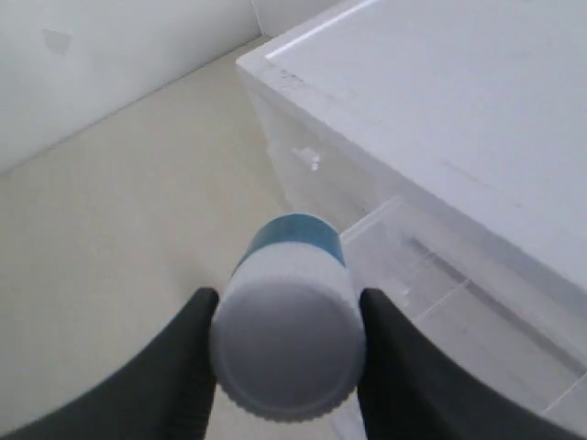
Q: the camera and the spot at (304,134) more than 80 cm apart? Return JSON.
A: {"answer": false}
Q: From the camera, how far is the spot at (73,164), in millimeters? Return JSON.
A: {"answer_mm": 806}
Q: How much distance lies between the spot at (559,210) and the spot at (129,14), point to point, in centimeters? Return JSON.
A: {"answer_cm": 80.3}
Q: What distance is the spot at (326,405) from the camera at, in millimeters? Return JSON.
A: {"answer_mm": 96}
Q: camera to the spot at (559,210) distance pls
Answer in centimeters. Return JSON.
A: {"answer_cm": 18.3}
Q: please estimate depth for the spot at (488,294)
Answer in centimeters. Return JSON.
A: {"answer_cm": 26.1}
